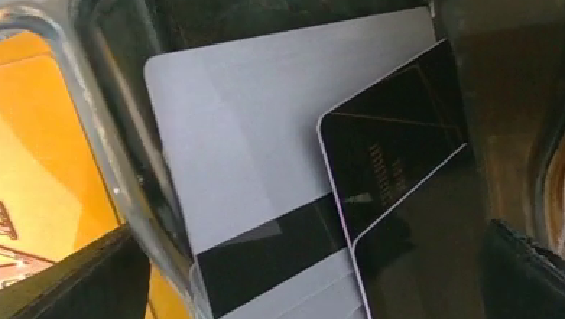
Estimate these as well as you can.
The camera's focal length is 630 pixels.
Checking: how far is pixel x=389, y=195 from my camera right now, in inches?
5.4

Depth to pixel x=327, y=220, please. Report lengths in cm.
13.0

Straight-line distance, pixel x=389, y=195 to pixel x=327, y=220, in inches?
0.7

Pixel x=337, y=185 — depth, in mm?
130

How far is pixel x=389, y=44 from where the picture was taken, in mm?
142

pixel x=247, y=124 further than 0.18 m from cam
no

